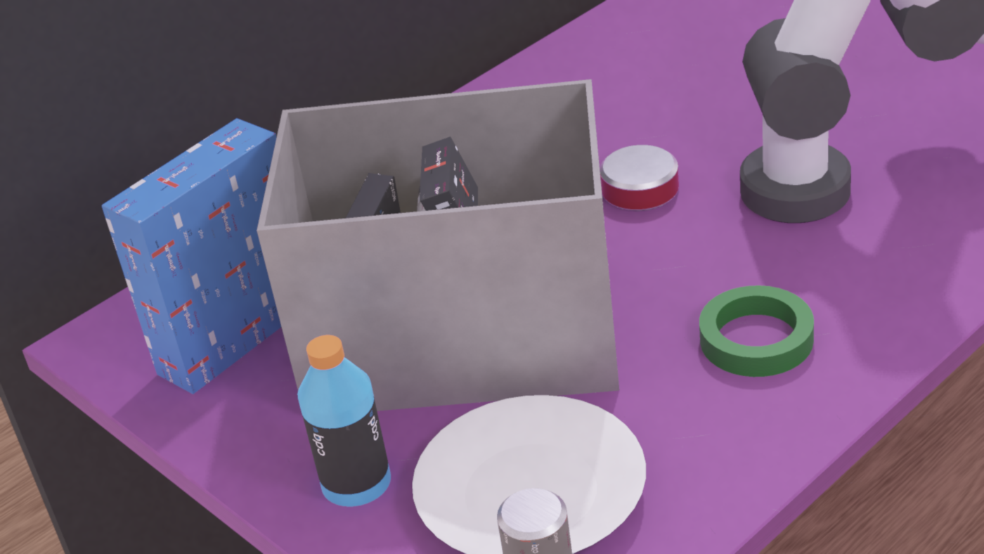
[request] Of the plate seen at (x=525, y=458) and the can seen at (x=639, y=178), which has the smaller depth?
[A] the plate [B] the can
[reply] [A]
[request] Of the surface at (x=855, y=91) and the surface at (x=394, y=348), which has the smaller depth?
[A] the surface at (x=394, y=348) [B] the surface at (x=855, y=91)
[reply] [A]
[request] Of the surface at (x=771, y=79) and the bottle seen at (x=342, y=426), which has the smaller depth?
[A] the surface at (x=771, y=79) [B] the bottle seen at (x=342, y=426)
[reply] [B]
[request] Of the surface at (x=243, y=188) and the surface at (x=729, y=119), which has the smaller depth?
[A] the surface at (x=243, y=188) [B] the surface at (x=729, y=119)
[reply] [A]
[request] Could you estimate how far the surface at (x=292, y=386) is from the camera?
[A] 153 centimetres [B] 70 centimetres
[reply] [A]
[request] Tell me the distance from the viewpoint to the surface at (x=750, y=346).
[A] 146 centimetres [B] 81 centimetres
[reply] [A]
